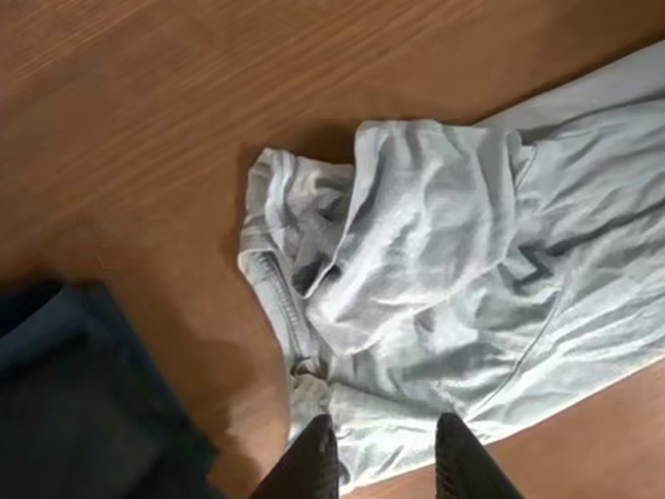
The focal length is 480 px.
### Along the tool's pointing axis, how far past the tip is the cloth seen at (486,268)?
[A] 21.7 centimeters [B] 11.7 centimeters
[A]

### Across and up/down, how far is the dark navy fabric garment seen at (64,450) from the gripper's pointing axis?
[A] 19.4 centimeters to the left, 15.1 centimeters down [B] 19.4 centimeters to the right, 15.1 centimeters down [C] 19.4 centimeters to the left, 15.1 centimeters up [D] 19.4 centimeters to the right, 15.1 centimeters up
[A]

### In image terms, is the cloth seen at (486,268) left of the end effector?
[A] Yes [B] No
[B]

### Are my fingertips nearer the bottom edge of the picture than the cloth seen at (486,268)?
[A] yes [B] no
[A]

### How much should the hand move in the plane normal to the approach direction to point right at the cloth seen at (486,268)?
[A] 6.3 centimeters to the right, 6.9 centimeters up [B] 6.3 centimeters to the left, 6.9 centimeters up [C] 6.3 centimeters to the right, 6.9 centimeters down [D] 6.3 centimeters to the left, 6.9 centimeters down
[C]

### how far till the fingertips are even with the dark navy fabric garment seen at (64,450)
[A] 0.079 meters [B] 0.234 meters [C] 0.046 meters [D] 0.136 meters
[D]

